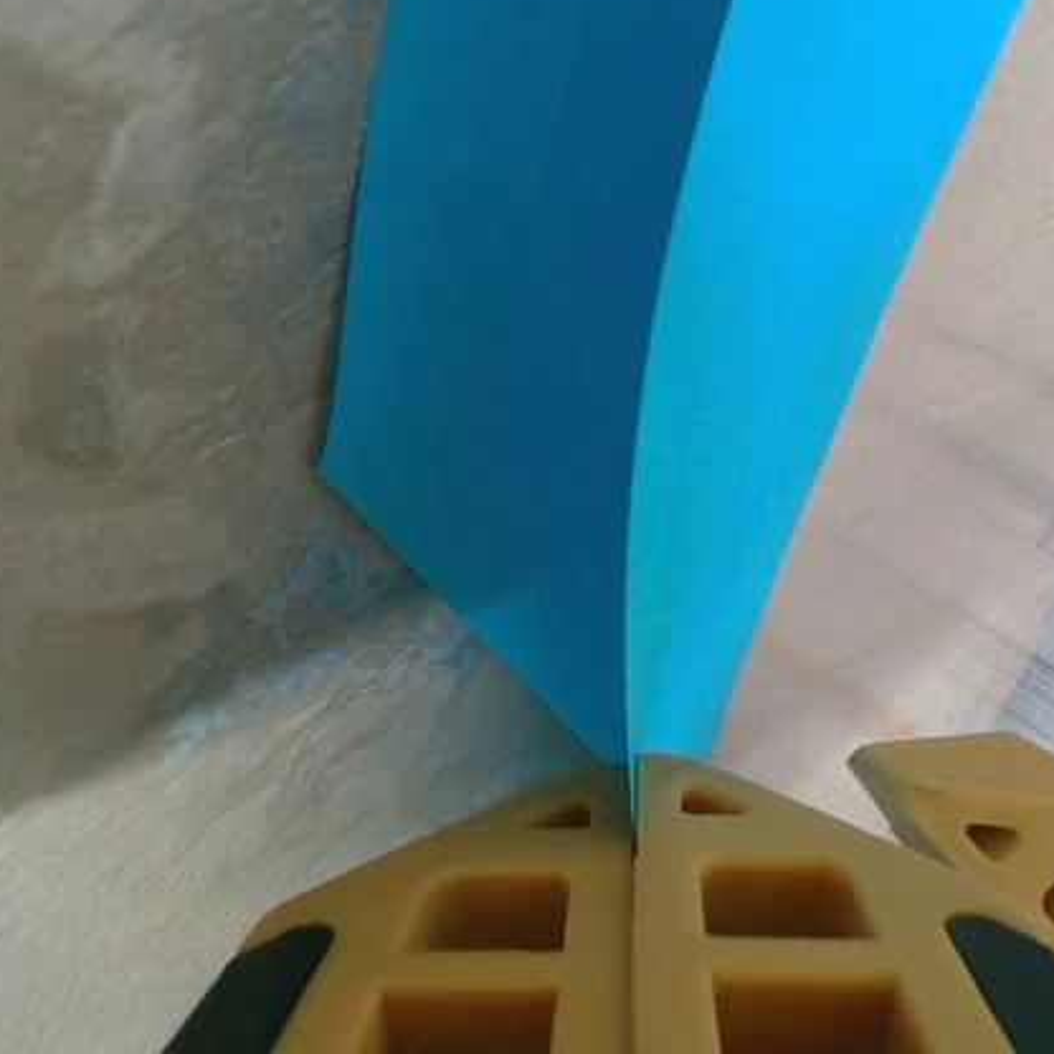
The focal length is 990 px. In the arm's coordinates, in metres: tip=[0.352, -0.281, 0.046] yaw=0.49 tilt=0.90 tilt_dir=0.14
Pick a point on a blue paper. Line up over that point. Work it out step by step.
Blue paper: at (685, 67)
Spot straight below the gripper: (429, 639)
Offset right in the picture ≈ 0.010 m
Offset up in the picture ≈ 0.066 m
Picture right, in the arm's axes = (cos(yaw), sin(yaw)) = (cos(0.49), sin(0.49)) = (0.882, 0.471)
Picture up, in the arm's axes = (-sin(yaw), cos(yaw)) = (-0.471, 0.882)
Move = offset right × picture right + offset up × picture up = 0.010 × (0.882, 0.471) + 0.066 × (-0.471, 0.882) = (-0.022, 0.063) m
Goal = tip + move = (0.352, -0.281) + (-0.022, 0.063) = (0.330, -0.218) m
Distance to move = √((-0.022)² + 0.063²) = 0.067 m
Lined up already (within 0.02 m)? 0.067 ≥ 0.02, so no
